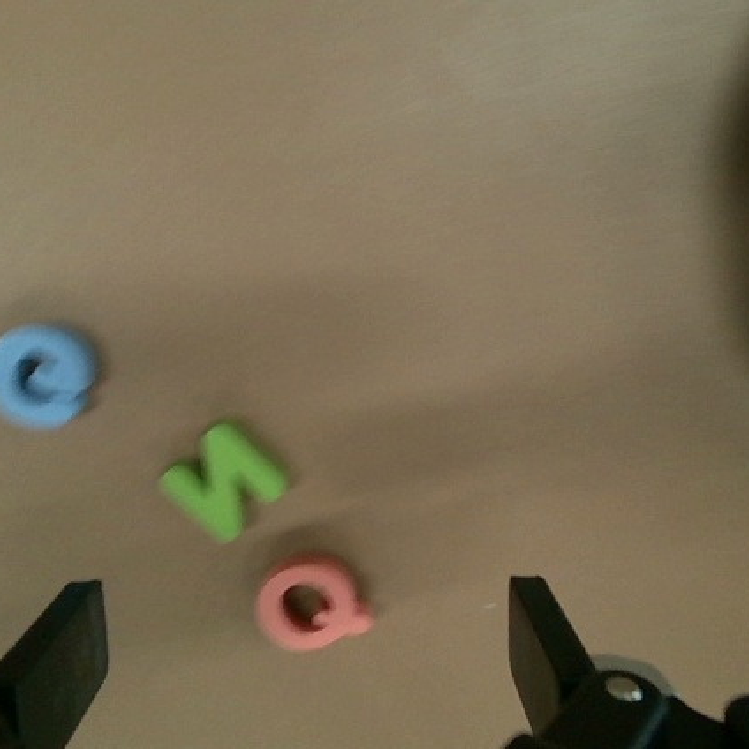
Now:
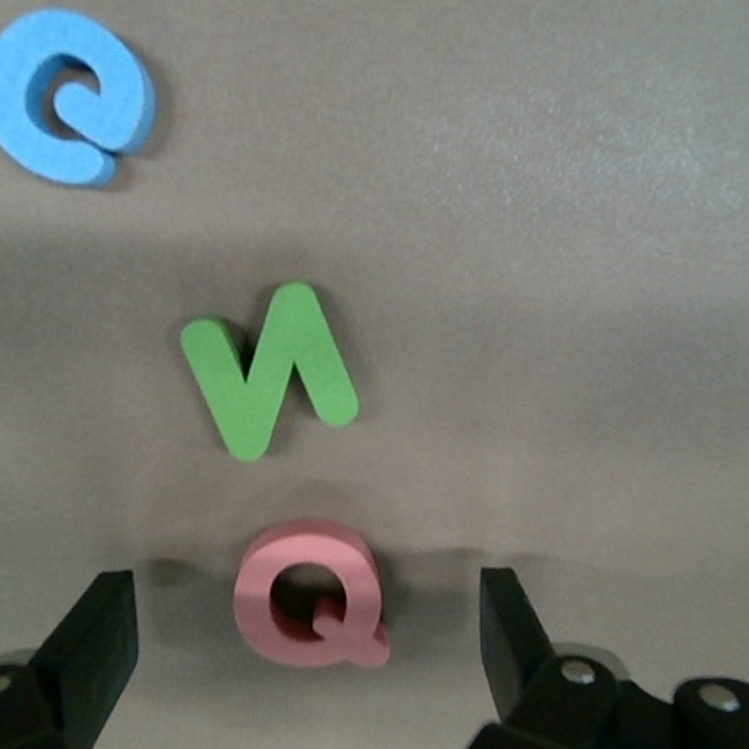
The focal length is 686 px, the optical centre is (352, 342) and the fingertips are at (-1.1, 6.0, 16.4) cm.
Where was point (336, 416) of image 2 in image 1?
[273, 491]
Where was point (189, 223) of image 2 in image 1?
[144, 417]
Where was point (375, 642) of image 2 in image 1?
[360, 615]
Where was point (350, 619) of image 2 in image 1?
[338, 608]
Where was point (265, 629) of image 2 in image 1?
[286, 633]
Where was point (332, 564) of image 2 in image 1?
[313, 580]
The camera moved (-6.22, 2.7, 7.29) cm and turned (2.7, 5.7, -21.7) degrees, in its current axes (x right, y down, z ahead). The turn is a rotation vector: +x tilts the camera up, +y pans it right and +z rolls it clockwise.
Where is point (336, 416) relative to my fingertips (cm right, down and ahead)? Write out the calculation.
Match in image 1: (273, 491)
Lens distortion: small
With the camera's turn undone = (273, 491) rotated by (-2.7, -5.7, 21.7) degrees = (146, 474)
Parallax in x = 146 - 336 = -190 px
Pixels from centre = 146 - 352 = -206 px
Depth = (focal length * move right - pixels from centre * move ahead) / parallax = (686 * (-6.22) - (-206) * 7.29) / (-190) = (-4266.92 - (-1501.74)) / (-190) = -2765.18 / (-190) = 14.6 cm
Right of the camera = (x - centre x) * depth / focal length = (336 - 352) * 14.6 / 686 = -0.3 cm
Down from the camera = (y - centre y) * depth / focal length = (416 - 342) * 14.6 / 686 = 1.6 cm
From the fingertips = (right, down, depth) - fingertips = (-0.3, 1.6, 14.6) - (-1.1, 6.0, 16.4) = (0.8, -4.4, -1.8) cm
Is that point where the fingertips would close? no
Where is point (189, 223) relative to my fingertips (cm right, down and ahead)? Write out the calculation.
Match in image 1: (144, 417)
Lens distortion: small
With the camera's turn undone = (144, 417) rotated by (-2.7, -5.7, 21.7) degrees = (48, 354)
Parallax in x = 48 - 189 = -141 px
Pixels from centre = 48 - 352 = -304 px
Depth = (focal length * move right - pixels from centre * move ahead) / parallax = (686 * (-6.22) - (-304) * 7.29) / (-141) = (-4266.92 - (-2216.16)) / (-141) = -2050.76 / (-141) = 14.5 cm
Right of the camera = (x - centre x) * depth / focal length = (189 - 352) * 14.5 / 686 = -3.4 cm
Down from the camera = (y - centre y) * depth / focal length = (223 - 342) * 14.5 / 686 = -2.5 cm
From the fingertips = (right, down, depth) - fingertips = (-3.4, -2.5, 14.5) - (-1.1, 6.0, 16.4) = (-2.3, -8.5, -1.9) cm
Is that point where the fingertips would close? no
